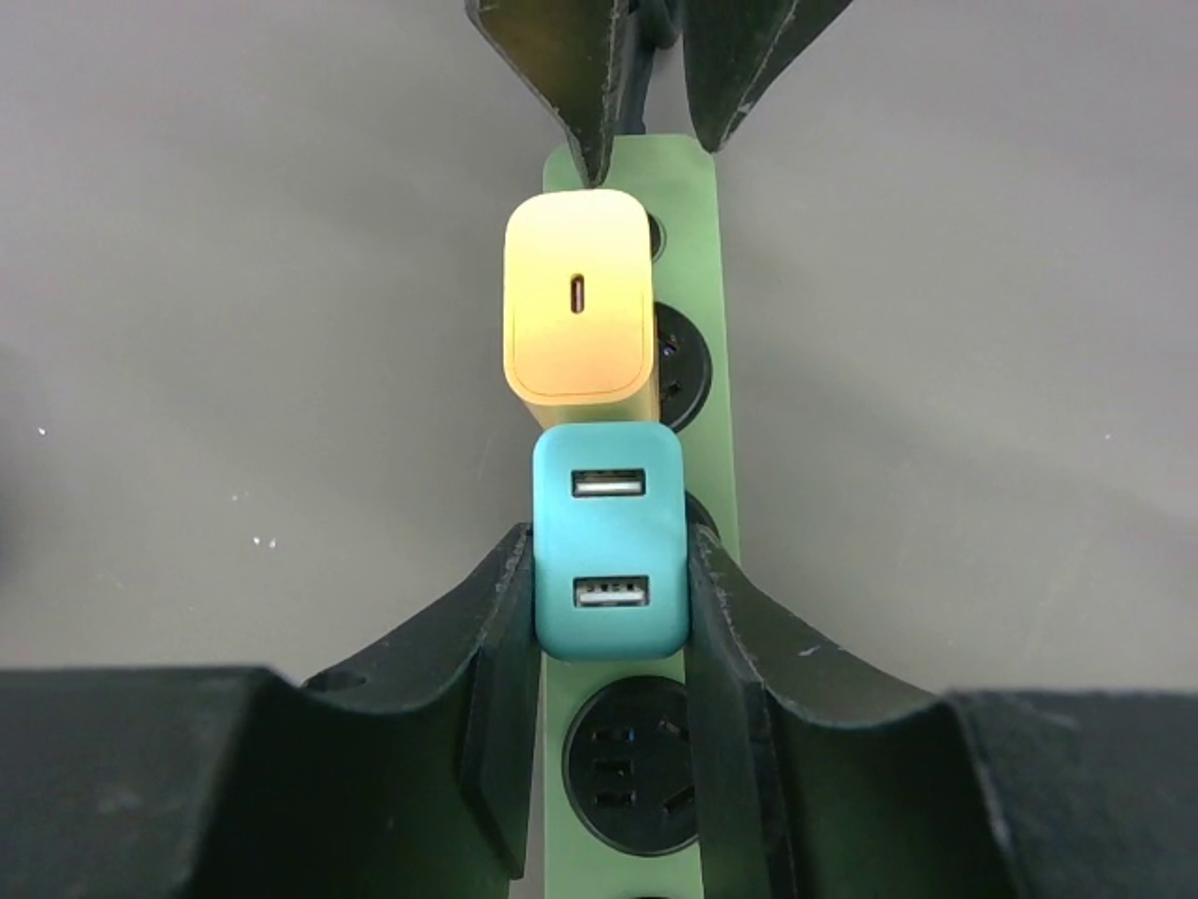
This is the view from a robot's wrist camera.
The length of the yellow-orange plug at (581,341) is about 0.04 metres.
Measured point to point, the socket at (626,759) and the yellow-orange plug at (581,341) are 0.09 metres apart.
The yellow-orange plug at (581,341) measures 0.03 metres across.
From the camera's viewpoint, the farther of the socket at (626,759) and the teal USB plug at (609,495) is the socket.
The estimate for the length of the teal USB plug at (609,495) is 0.04 metres.
